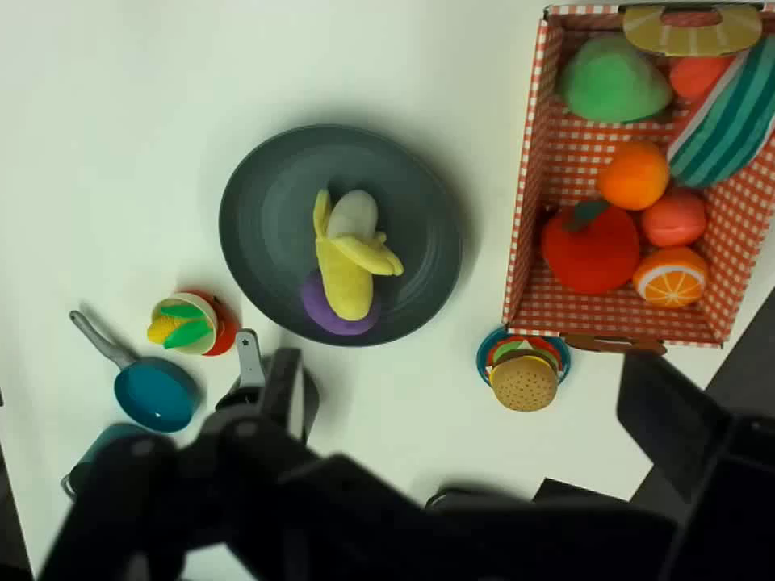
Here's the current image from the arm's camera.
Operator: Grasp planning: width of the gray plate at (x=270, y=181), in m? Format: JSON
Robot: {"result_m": 0.260}
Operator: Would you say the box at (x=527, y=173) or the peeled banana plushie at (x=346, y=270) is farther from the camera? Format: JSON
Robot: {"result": "peeled banana plushie"}
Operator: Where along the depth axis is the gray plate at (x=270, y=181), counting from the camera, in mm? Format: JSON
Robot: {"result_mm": 615}
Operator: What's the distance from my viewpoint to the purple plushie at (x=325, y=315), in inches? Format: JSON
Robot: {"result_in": 24.1}
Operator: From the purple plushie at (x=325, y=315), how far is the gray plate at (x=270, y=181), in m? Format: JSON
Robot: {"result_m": 0.150}
